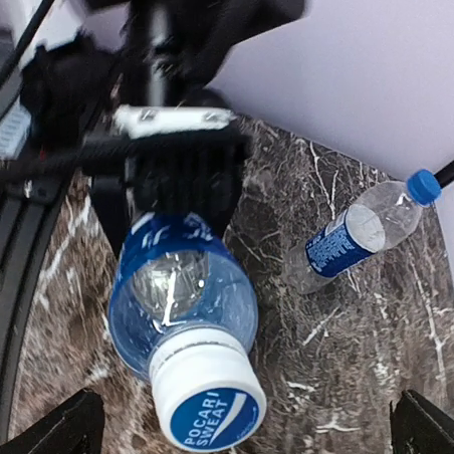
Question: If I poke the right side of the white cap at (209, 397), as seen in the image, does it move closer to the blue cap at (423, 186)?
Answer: No

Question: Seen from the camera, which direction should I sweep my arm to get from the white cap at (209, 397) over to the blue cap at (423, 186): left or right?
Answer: Right

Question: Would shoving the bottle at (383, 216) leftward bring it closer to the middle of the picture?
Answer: Yes

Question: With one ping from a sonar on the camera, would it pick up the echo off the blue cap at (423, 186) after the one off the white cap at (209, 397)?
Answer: Yes

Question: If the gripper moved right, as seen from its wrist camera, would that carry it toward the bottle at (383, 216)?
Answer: Yes

